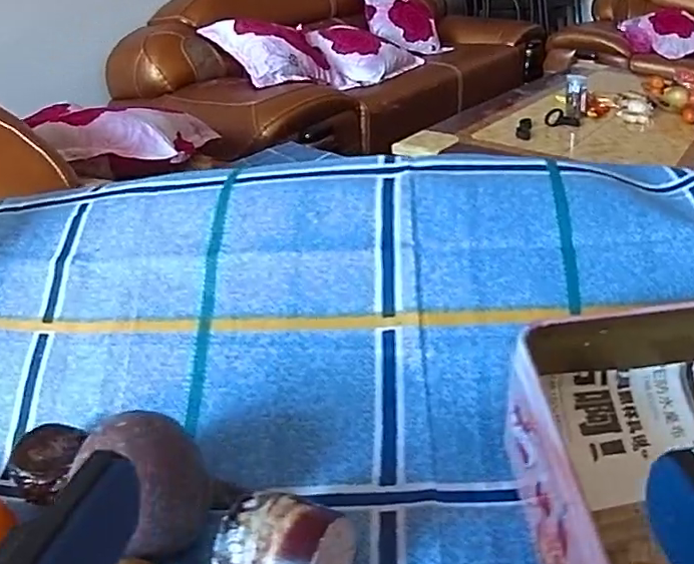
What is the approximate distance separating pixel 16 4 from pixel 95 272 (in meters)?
2.198

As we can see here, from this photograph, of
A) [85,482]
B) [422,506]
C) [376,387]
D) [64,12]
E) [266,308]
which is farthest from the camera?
[64,12]

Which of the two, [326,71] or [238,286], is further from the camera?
[326,71]

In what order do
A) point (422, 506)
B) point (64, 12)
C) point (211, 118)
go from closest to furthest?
point (422, 506), point (211, 118), point (64, 12)

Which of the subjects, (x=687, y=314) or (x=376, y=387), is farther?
(x=376, y=387)

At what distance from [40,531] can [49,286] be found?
0.220m

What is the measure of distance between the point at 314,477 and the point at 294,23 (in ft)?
8.645

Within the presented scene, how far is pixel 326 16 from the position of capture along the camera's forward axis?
267.2cm

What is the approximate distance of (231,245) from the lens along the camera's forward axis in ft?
0.898

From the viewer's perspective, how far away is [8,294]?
10.63 inches

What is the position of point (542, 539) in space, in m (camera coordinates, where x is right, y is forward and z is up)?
(0.057, 0.165, -0.077)

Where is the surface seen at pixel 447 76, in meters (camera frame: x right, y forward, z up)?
(0.416, 2.461, 0.866)

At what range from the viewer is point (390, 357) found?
0.247m

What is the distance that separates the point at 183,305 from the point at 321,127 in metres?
1.768

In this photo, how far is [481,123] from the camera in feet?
5.212

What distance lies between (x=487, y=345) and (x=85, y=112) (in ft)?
4.530

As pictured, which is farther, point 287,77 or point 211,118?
point 287,77

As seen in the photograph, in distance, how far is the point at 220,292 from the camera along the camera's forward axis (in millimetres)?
265

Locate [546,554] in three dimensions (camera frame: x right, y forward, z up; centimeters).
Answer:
(5.8, 16.2, -8.1)

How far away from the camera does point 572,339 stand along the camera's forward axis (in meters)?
0.208

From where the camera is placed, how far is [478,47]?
293.6 cm

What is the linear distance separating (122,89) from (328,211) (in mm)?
2239

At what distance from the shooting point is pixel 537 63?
3134mm
